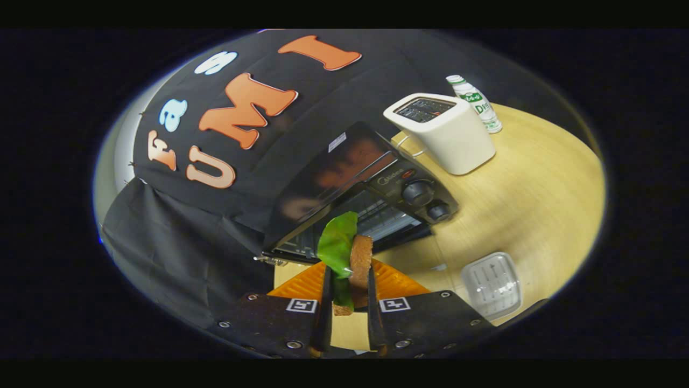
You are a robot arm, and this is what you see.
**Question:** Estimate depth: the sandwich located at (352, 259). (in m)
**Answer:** 0.123 metres

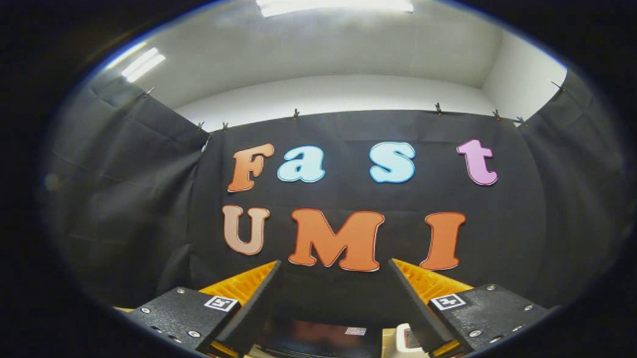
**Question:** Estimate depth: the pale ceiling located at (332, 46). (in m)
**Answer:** 1.765 metres

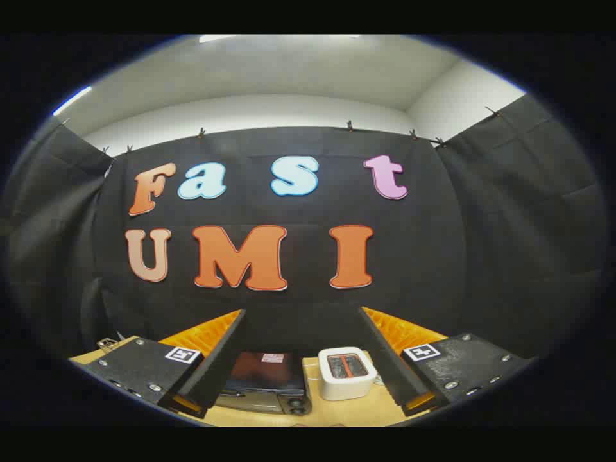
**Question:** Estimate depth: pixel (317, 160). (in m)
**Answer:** 0.901 metres

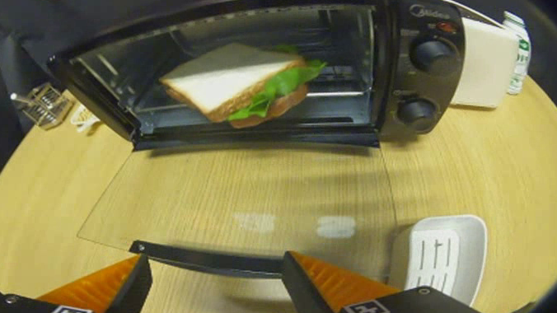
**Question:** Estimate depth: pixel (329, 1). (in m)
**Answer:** 0.153 metres

